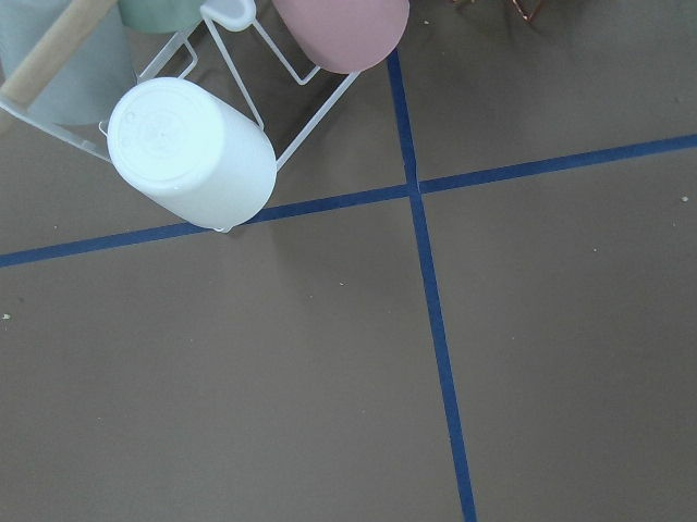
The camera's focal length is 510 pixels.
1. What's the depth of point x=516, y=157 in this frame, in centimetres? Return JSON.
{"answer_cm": 38.9}
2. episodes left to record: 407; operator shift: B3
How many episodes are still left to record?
There are 407 episodes left to record.
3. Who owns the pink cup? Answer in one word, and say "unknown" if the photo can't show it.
Unknown
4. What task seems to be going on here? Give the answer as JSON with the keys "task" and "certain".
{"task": "possibly placing cups on a wire rack or taking them off it", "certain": false}
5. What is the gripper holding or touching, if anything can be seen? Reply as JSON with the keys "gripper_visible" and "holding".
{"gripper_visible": false, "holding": "can't tell"}
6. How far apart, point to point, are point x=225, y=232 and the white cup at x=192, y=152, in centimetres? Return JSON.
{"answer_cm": 16.8}
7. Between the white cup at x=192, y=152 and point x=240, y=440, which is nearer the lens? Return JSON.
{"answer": "white cup at x=192, y=152"}
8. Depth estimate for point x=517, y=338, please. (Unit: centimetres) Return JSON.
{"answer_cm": 38.5}
